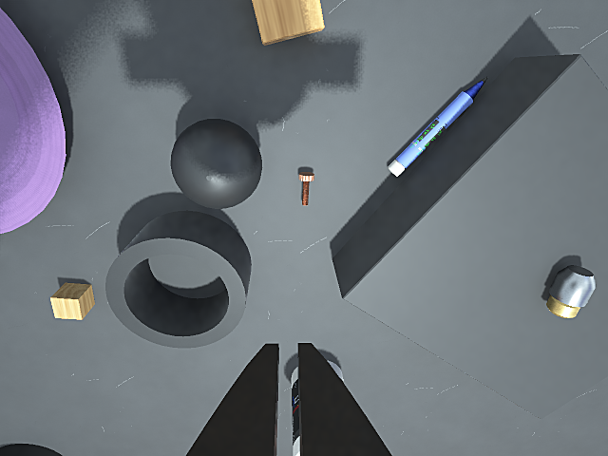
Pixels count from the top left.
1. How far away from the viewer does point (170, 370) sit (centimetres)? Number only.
34.1
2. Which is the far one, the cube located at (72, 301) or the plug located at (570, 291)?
cube
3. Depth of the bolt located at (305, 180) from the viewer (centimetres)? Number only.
24.6
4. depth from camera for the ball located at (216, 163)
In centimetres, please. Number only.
19.1
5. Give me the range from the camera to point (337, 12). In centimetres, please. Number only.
21.0
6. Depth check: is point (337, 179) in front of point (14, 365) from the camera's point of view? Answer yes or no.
Yes.
